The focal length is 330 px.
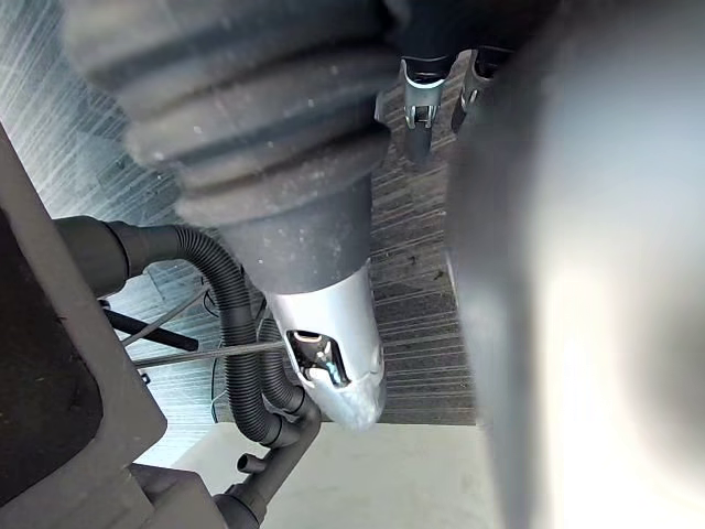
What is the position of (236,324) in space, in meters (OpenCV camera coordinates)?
(-0.174, 0.077, 0.532)

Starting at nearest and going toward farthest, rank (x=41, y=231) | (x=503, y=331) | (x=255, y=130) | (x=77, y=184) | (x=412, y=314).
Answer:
(x=255, y=130) < (x=503, y=331) < (x=41, y=231) < (x=412, y=314) < (x=77, y=184)

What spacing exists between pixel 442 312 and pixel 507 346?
0.680 m

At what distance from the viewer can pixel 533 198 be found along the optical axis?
0.152ft

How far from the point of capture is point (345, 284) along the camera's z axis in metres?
0.045

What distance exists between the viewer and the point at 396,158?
25.55 inches

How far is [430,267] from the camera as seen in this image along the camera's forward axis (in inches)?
27.00

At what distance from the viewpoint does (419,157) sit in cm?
17.5

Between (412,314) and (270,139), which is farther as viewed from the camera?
(412,314)

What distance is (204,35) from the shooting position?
0.027 m

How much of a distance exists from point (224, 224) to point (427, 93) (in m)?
0.100

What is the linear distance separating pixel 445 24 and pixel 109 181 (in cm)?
124.8

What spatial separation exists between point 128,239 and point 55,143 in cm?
104.7

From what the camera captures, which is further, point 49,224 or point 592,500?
point 49,224

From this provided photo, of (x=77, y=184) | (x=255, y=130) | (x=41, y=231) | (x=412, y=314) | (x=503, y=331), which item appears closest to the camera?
(x=255, y=130)

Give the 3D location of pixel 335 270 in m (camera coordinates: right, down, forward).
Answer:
(-0.001, -0.001, 0.043)

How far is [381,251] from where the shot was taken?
72.1cm

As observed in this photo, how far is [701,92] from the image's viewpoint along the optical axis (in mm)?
34

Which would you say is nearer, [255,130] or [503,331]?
[255,130]

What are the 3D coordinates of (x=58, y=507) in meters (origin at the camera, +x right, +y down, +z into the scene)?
(-0.192, 0.155, 0.218)

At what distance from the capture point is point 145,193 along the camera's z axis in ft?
3.189

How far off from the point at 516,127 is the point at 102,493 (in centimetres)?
33.0
